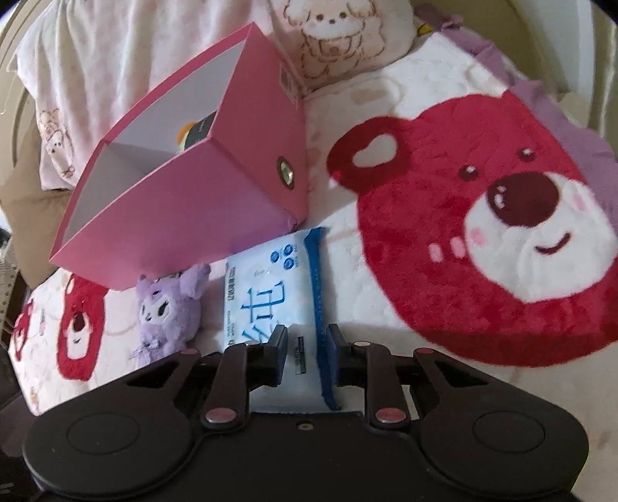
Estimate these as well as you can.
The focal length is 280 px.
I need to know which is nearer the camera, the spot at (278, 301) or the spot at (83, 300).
the spot at (278, 301)
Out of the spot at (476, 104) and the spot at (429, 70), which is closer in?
the spot at (476, 104)
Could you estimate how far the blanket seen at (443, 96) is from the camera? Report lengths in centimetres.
19.1 cm
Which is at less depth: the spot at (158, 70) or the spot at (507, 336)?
the spot at (507, 336)
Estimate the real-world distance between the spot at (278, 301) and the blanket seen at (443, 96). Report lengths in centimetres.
21.6 cm
